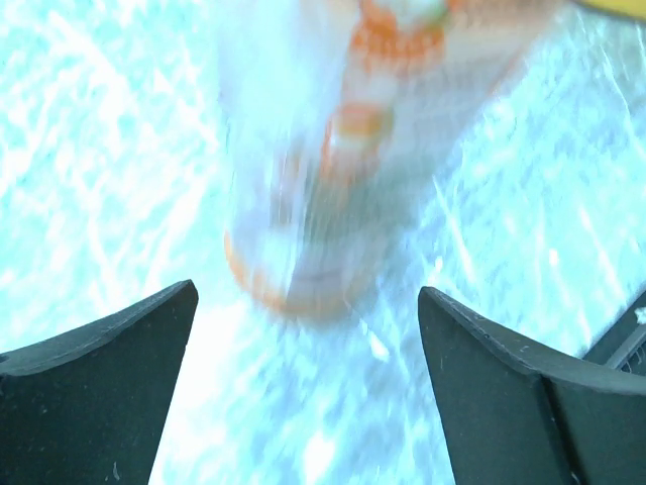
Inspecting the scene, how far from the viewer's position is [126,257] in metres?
0.31

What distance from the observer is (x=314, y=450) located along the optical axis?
292 millimetres

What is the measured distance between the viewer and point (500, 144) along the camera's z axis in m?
0.37

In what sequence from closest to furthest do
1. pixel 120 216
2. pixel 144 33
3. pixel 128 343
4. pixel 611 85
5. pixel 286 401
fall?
pixel 128 343 < pixel 286 401 < pixel 120 216 < pixel 144 33 < pixel 611 85

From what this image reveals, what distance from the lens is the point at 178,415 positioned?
0.29m

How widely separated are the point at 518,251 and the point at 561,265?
4.1cm

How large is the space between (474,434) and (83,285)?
0.30 meters

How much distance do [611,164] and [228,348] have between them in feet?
1.29

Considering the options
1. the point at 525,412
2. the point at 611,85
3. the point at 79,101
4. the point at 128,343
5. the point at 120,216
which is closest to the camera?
the point at 525,412

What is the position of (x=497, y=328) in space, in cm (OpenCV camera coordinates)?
(4.6, 2.2, 10.3)

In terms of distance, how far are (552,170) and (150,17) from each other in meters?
0.41

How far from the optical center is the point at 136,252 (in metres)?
0.32

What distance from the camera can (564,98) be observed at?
0.39 meters

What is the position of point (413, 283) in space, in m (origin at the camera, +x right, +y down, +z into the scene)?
(0.077, 0.032, 0.331)

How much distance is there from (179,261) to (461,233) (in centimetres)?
24.0

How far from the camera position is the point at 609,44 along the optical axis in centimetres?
41.6

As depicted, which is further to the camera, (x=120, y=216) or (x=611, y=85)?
(x=611, y=85)

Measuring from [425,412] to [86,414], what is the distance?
27.5 cm

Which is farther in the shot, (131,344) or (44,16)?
(44,16)

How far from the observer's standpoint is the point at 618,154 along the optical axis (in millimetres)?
382

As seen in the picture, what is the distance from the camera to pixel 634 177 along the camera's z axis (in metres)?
0.38

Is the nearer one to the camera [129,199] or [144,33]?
[129,199]

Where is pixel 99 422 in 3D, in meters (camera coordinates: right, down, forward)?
(-0.050, 0.040, 0.088)
